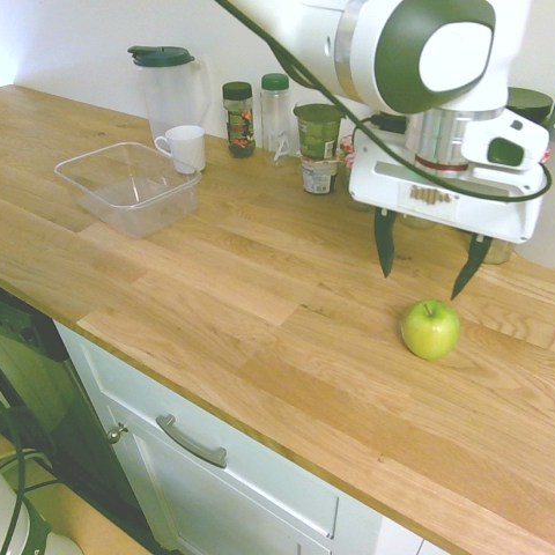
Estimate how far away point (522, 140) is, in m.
0.393
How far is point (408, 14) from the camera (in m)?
0.302
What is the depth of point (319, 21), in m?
0.357
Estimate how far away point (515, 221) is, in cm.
43.7
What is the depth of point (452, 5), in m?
0.305
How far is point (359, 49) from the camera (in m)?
0.326
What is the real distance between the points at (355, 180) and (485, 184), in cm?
14.0
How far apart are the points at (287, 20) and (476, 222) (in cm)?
26.1
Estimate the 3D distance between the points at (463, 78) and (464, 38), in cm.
2.7
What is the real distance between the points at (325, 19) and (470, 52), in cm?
11.2
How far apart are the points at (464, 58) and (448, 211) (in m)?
0.172
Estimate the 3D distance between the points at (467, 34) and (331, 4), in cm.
10.6
